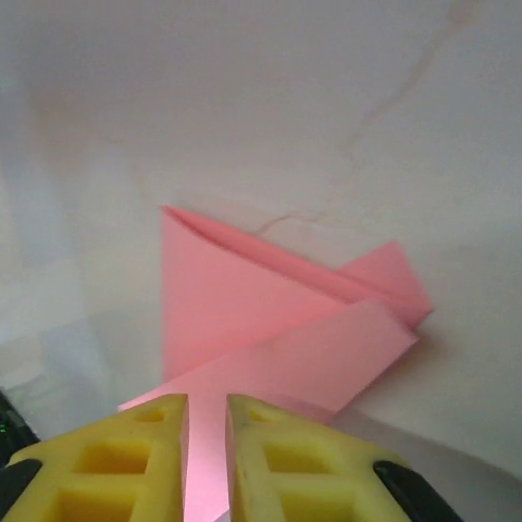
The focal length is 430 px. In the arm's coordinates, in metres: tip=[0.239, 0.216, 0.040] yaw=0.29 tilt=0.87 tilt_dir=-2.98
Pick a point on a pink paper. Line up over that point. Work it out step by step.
Pink paper: at (318, 364)
Going straight down, the gripper lands at: (299, 359)
Offset right in the image ≈ 0.006 m
Offset up in the image ≈ 0.001 m
Image right, in the arm's axes = (cos(yaw), sin(yaw)) = (cos(0.29), sin(0.29)) = (0.958, 0.286)
Image up, in the arm's axes = (-sin(yaw), cos(yaw)) = (-0.286, 0.958)
Move = offset right × image right + offset up × image up = 0.006 × (0.958, 0.286) + 0.001 × (-0.286, 0.958) = (0.005, 0.003) m
New position = tip + move = (0.239, 0.216) + (0.005, 0.003) = (0.244, 0.219) m
Length of the move = √(0.005² + 0.003²) = 0.006 m
Lined up before the move (within 0.02 m)? 0.006 < 0.02, so yes
